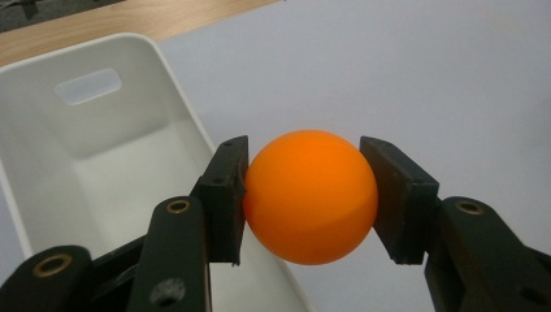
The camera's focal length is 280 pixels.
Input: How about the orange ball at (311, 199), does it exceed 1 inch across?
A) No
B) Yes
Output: B) Yes
